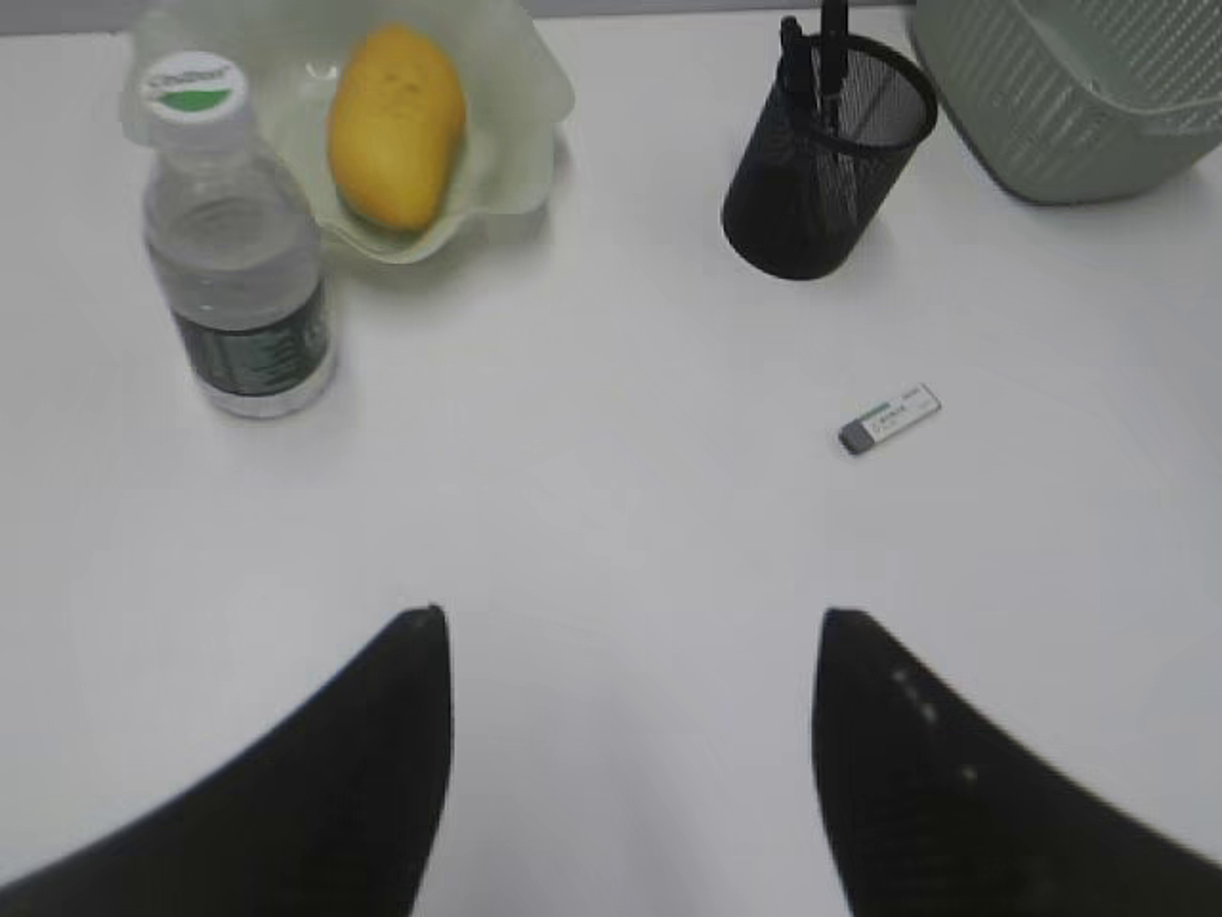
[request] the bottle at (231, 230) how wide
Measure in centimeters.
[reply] About 5.6 centimeters.
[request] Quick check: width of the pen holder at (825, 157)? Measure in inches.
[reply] About 2.8 inches.
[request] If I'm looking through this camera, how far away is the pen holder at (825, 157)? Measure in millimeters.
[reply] About 441 millimeters.
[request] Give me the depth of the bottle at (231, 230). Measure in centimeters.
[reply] About 31.6 centimeters.
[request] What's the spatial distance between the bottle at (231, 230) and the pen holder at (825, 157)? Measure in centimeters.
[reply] About 26.6 centimeters.
